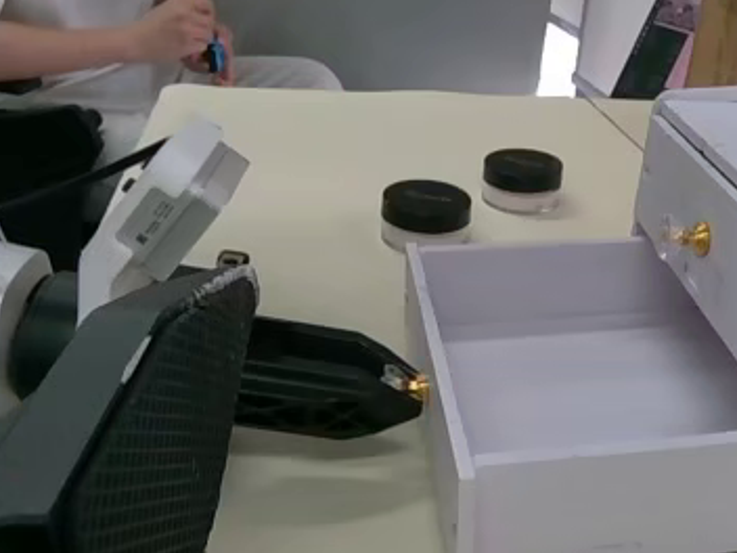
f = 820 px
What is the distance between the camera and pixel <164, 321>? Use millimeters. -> About 79 mm.
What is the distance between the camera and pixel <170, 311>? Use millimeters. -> About 81 mm.
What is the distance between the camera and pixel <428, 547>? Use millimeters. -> About 285 mm.
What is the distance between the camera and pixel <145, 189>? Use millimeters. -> About 278 mm.
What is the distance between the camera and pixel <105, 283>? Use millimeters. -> About 291 mm.
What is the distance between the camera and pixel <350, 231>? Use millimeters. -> About 501 mm.
